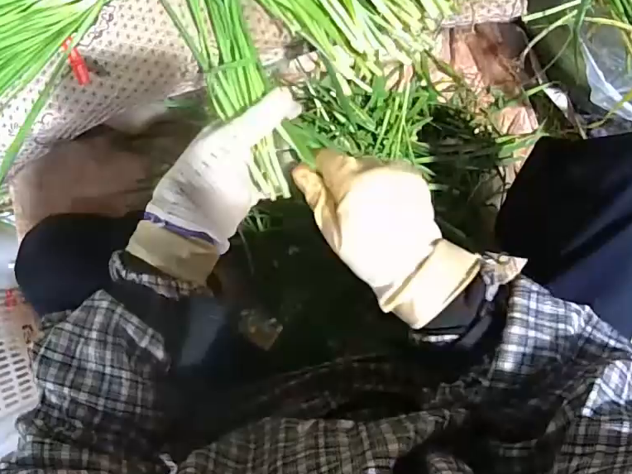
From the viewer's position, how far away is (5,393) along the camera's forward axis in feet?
1.868

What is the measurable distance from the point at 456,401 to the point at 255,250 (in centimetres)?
37.1

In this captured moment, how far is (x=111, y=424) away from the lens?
31.5 cm

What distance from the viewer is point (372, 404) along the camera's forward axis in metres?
0.388

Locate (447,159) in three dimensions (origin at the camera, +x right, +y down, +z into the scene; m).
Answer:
(0.183, -0.102, 0.679)

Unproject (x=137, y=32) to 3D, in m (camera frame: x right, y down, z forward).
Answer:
(-0.155, -0.180, 0.403)

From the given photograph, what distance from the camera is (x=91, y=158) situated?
743 mm

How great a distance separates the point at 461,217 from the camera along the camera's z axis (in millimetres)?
653

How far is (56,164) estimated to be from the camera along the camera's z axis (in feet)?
2.318

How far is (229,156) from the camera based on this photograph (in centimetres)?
37.3

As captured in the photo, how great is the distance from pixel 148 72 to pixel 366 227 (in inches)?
9.07

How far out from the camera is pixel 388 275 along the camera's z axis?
0.352 m

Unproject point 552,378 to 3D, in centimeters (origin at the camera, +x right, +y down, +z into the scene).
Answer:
(15.9, 9.6, 30.4)

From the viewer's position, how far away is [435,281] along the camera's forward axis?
0.345 meters
